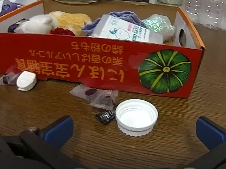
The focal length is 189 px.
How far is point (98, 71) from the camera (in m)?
0.218
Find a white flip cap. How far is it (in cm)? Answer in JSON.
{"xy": [26, 81], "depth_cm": 21.5}
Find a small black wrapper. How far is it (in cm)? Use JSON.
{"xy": [105, 116], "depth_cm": 18.5}
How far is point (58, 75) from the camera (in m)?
0.229
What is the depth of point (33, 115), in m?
0.183
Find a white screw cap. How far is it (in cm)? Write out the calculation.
Position in the image: (136, 117)
Opposite edges: (115, 116), (157, 118)
Apparent span = √((157 - 115)² + (118 - 116)²) = 42 px
True span ≈ 4.0 cm
Depth = focal length × true span / apparent span = 189 × 4.0 / 42 = 18.0 cm
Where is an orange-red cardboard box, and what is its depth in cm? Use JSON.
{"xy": [89, 63], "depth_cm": 21.3}
